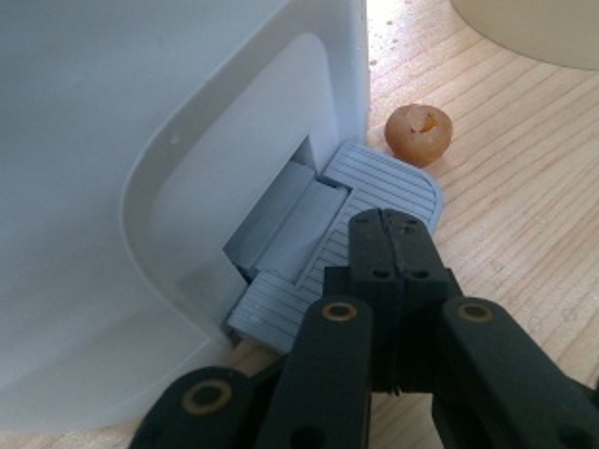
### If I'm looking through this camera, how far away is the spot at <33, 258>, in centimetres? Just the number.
6.1

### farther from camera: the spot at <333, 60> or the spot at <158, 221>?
spot at <333, 60>

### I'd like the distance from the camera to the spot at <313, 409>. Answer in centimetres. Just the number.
5.1

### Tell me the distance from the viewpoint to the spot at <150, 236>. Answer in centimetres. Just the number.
7.4

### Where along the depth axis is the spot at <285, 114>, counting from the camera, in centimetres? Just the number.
10.2

